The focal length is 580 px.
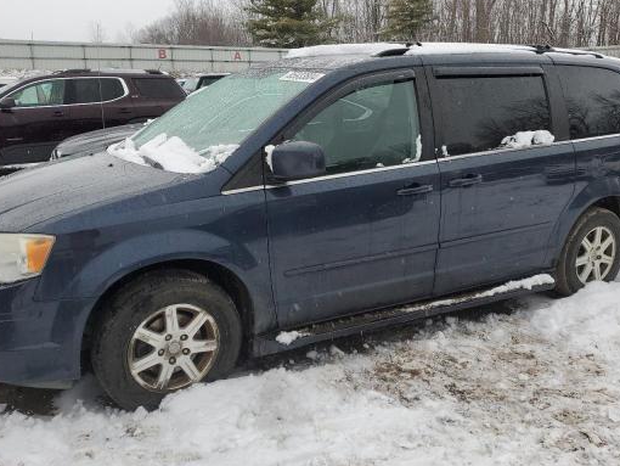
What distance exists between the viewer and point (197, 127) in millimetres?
3684

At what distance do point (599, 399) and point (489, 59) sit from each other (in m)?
2.21

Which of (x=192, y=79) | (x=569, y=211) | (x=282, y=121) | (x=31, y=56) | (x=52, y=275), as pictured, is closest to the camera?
(x=52, y=275)

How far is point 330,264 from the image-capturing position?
3296 millimetres

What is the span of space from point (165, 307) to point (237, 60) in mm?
38379

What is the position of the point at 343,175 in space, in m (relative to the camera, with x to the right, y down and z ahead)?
(0.19, -0.32, 3.31)

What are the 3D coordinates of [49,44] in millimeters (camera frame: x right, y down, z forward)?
(-15430, -11149, 34133)

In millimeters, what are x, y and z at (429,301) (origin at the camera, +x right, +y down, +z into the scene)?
(765, 436, 3745)

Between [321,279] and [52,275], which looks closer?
[52,275]

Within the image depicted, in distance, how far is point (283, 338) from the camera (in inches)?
128

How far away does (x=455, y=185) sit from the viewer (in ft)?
11.9

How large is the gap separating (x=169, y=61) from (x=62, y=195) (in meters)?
37.5

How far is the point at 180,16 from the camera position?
74104 mm

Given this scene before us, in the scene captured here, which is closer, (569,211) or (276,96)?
(276,96)

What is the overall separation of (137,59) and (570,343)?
37374 millimetres

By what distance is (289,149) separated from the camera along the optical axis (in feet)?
9.74

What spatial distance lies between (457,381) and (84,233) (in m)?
2.17

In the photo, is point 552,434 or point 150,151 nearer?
point 552,434

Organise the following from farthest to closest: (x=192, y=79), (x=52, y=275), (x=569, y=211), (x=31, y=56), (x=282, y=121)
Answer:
1. (x=31, y=56)
2. (x=192, y=79)
3. (x=569, y=211)
4. (x=282, y=121)
5. (x=52, y=275)

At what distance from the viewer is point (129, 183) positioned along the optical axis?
3.04m

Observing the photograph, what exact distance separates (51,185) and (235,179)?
1053 millimetres

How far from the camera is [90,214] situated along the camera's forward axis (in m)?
2.77

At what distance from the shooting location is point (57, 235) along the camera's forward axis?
2683 millimetres
